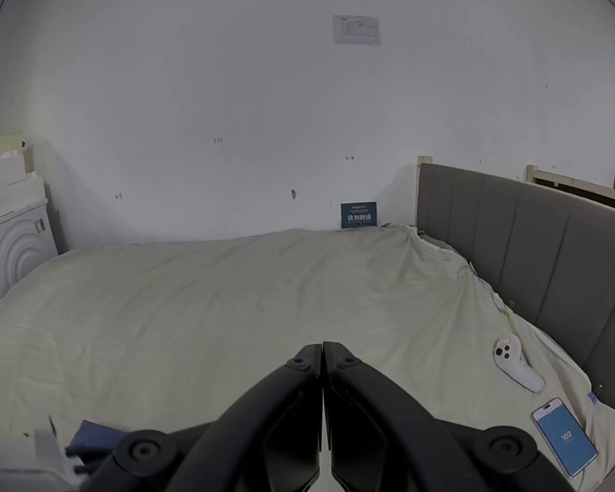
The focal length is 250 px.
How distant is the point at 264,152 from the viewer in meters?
1.108

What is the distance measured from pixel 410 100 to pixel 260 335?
1.175 meters

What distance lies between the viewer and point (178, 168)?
3.679 feet

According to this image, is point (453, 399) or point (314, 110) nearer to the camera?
point (453, 399)

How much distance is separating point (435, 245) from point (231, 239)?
3.092ft

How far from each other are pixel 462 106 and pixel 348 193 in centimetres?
77.9

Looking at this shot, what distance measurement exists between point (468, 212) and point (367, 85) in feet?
2.470

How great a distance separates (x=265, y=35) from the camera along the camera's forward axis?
2.950 ft

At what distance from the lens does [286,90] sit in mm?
1006

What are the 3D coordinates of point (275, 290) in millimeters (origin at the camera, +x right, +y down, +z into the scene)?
(-89, 126, 705)

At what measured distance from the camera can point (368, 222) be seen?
1.235 meters

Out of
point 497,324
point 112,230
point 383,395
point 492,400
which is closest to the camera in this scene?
point 383,395

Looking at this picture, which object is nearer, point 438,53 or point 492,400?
point 492,400

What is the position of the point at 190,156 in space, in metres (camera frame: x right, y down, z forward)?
(-0.573, -0.424, 1.103)

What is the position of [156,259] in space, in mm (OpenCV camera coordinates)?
(-640, 61, 958)

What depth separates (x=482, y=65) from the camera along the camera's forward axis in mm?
916

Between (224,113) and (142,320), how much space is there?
0.930 metres

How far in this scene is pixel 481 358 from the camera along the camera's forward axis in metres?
0.381

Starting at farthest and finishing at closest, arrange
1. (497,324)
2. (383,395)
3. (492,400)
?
(497,324)
(492,400)
(383,395)

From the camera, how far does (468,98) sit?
39.12 inches

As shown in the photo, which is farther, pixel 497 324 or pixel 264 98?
pixel 264 98

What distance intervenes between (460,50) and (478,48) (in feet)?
0.451

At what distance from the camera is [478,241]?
632 millimetres
